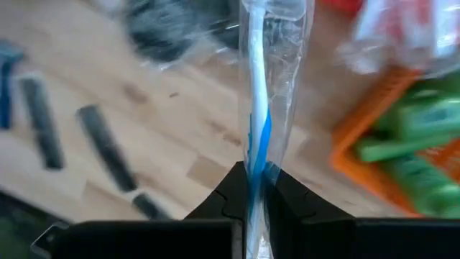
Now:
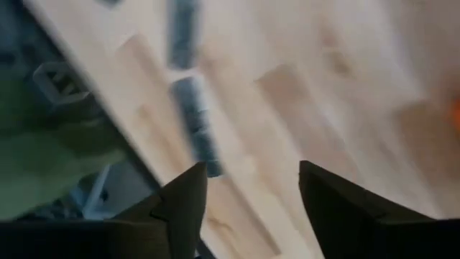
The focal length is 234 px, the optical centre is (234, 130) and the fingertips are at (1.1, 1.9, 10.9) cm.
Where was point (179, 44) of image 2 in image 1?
[120, 175]
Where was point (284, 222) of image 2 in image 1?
out of view
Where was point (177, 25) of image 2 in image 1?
[110, 167]
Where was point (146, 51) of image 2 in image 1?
[102, 188]
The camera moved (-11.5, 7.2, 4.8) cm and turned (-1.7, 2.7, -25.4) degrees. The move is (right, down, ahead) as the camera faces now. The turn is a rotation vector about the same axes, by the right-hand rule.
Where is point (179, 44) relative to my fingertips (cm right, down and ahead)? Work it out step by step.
In image 1: (120, 175)
Lens distortion: small
Corrected for the turn = (120, 175) rotated by (1.7, -2.7, 25.4) degrees = (100, 112)
Parallax in x = 100 - 179 = -79 px
Pixels from centre = 100 - 234 = -134 px
Depth = (focal length · move right - pixels from centre · move ahead) / parallax = (234 · (-11.5) - (-134) · 4.8) / (-79) = (-2691 - (-643.2)) / (-79) = -2047.8 / (-79) = 25.9 cm
Right of the camera = (x - centre x) · depth / focal length = (179 - 234) · 25.9 / 234 = -6.1 cm
Down from the camera = (y - centre y) · depth / focal length = (44 - 130) · 25.9 / 234 = -9.5 cm
From the fingertips = (right, down, depth) - fingertips = (-6.1, -9.5, 25.9) - (1.1, 1.9, 10.9) = (-7.2, -11.4, 15.0) cm
If I closed now, would that point be between the fingertips? no
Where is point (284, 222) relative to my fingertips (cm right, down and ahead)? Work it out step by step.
In image 1: out of view, so can't triangulate
Depth by eye ≈ 29.5 cm
Right of the camera = (x - centre x) · depth / focal length = (284 - 234) · 29.5 / 234 = 6.3 cm
Down from the camera = (y - centre y) · depth / focal length = (222 - 130) · 29.5 / 234 = 11.6 cm
From the fingertips = (right, down, depth) - fingertips = (6.3, 11.6, 29.5) - (1.1, 1.9, 10.9) = (5.2, 9.7, 18.6) cm
If I closed now, would that point be between the fingertips? no
